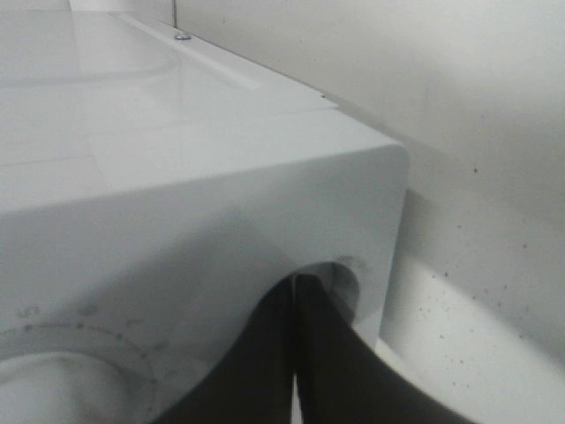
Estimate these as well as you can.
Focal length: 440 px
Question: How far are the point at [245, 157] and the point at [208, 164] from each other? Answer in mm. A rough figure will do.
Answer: 9 millimeters

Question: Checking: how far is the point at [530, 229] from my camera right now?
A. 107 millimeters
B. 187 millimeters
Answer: A. 107 millimeters

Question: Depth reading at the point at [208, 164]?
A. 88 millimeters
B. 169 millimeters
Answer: A. 88 millimeters

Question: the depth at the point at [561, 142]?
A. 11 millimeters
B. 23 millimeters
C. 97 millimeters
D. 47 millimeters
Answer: C. 97 millimeters

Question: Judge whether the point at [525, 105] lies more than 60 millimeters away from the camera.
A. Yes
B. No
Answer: A. Yes

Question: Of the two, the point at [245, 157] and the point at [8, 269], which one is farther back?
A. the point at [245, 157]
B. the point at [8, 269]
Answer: A. the point at [245, 157]

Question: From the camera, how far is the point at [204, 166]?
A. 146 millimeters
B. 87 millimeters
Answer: B. 87 millimeters

